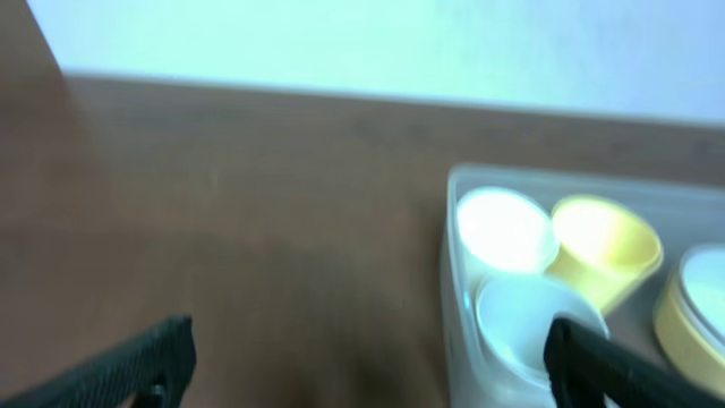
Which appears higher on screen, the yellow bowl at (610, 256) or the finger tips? the yellow bowl at (610, 256)
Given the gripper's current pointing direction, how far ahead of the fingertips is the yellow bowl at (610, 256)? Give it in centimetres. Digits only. 18
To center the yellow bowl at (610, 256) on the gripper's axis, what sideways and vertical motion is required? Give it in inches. 8 to the right, 4 down
